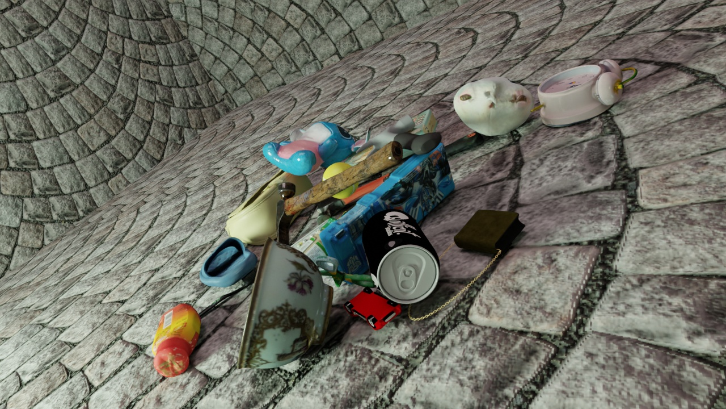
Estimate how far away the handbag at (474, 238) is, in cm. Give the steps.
Edge pixels: (512, 211), (409, 318)
True size across the view ≈ 18.0 cm
Size in pixels = sqrt((512 - 409)^2 + (318 - 211)^2) = 149 px
Focal length ≈ 520 px
Distance = focal length * true size / size in pixels = 520 * 18.0 / 149 = 62.8 cm
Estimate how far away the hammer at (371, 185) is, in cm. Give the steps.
Edge pixels: (318, 215), (481, 134)
True size across the view ≈ 33.9 cm
Size in pixels = sqrt((481 - 318)^2 + (215 - 134)^2) = 182 px
Distance = focal length * true size / size in pixels = 520 * 33.9 / 182 = 96.9 cm
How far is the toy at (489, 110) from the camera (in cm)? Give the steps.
Edge pixels: (453, 106), (534, 106)
True size across the view ≈ 14.7 cm
Size in pixels = 534 - 453 = 81 px
Distance = focal length * true size / size in pixels = 520 * 14.7 / 81 = 94.4 cm
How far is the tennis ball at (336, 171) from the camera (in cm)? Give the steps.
Edge pixels: (332, 164), (351, 194)
True size across the view ≈ 6.5 cm
Size in pixels = sqrt((351 - 332)^2 + (194 - 164)^2) = 36 px
Distance = focal length * true size / size in pixels = 520 * 6.5 / 36 = 93.9 cm
